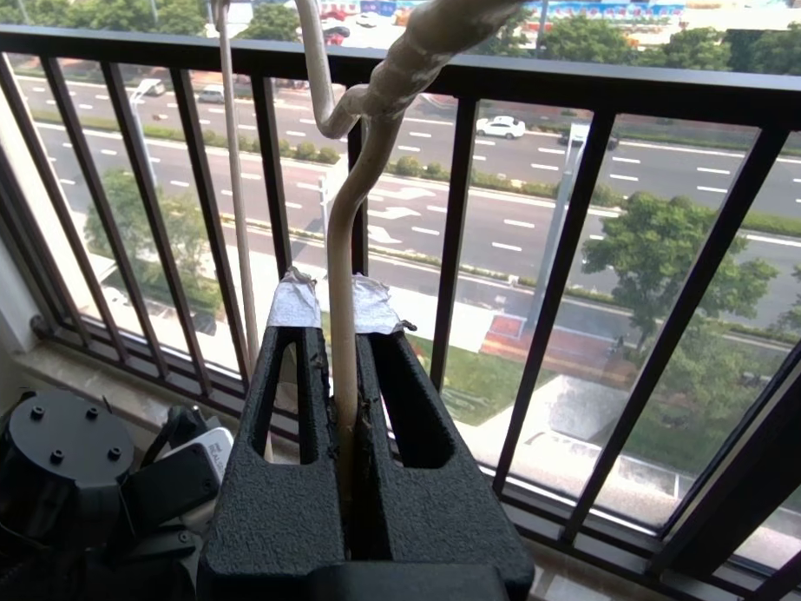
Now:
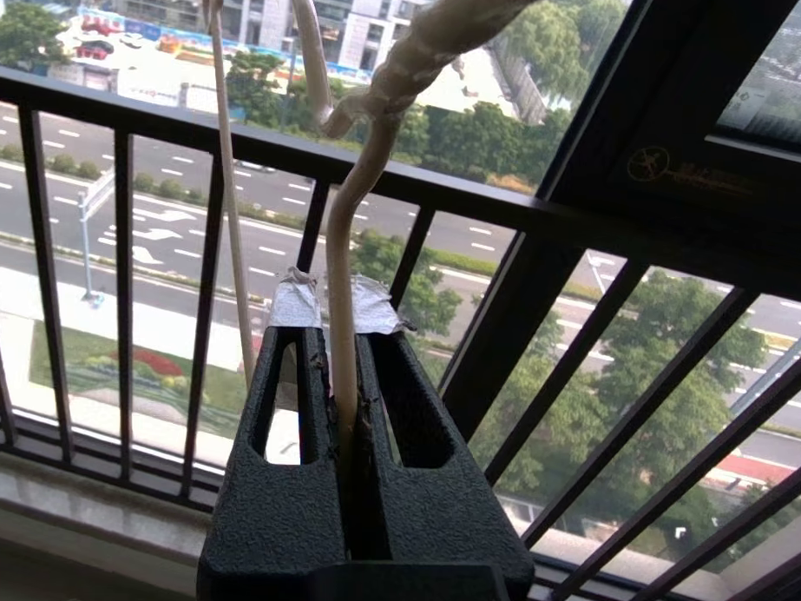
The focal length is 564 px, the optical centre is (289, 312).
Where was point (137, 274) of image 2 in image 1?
[374, 253]
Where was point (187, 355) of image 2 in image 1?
[426, 335]
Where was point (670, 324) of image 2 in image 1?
out of view
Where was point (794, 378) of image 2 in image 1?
out of view
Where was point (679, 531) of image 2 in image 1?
out of view
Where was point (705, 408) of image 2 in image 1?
out of view
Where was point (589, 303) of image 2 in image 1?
out of view
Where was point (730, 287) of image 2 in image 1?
out of view
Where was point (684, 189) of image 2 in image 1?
out of view
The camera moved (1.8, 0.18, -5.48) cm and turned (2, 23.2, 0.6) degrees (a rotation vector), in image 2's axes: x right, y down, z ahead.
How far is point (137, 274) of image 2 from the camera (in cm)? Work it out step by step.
Same point in image 1: (374, 253)
Lens distortion: small
Corrected for the turn = (374, 253) rotated by (-2, -23.2, -0.6) degrees = (141, 272)
Disparity in x = 141 − 137 = 4 px, too small to triangulate
Depth by eye ≈ 87.5 cm
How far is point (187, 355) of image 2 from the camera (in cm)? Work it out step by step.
Same point in image 1: (426, 335)
Lens distortion: small
Corrected for the turn = (426, 335) rotated by (-2, -23.2, -0.6) degrees = (195, 354)
Disparity in x = 195 − 187 = 8 px, too small to triangulate
Depth by eye ≈ 96.6 cm
